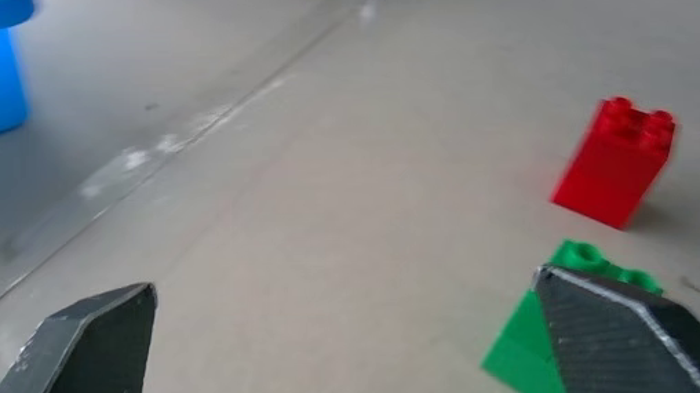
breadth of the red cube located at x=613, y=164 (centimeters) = 3.1
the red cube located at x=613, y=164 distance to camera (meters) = 0.210
